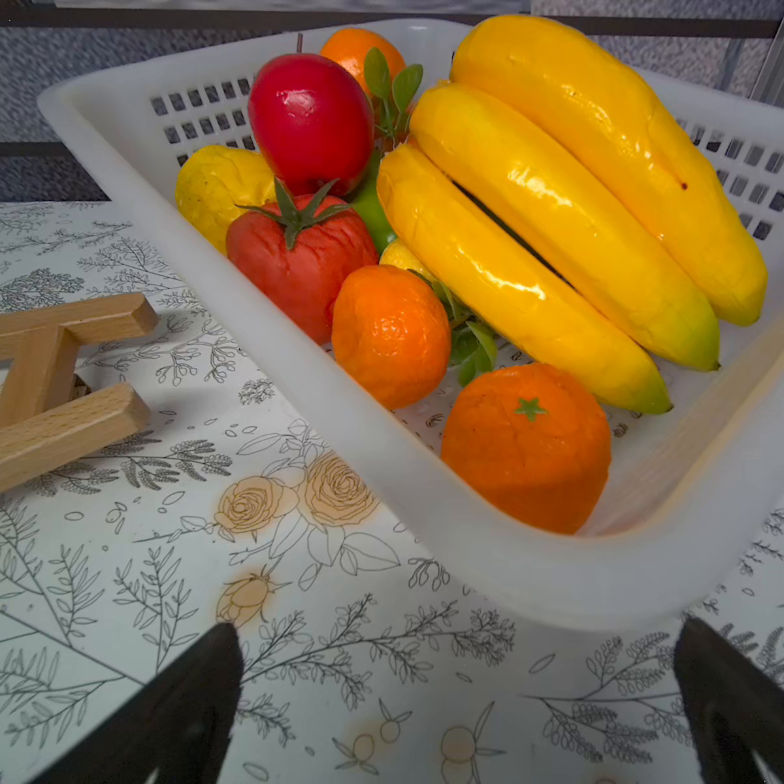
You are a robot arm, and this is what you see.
Is the wooden easel rightward of where the gripper currently is?

No

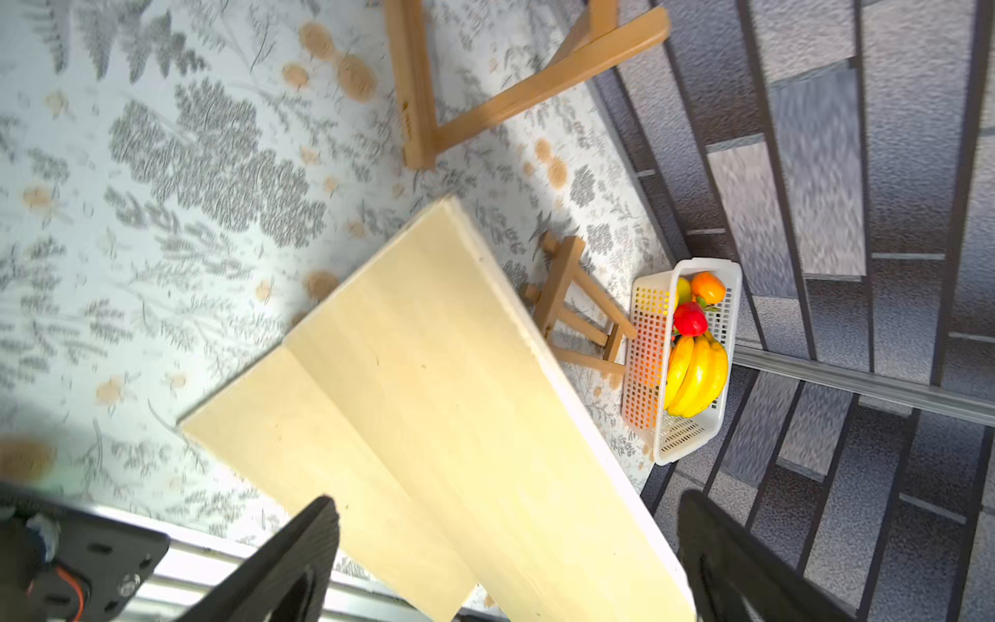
Is the plywood board located at (271, 424) rightward of where the gripper currently is?

No

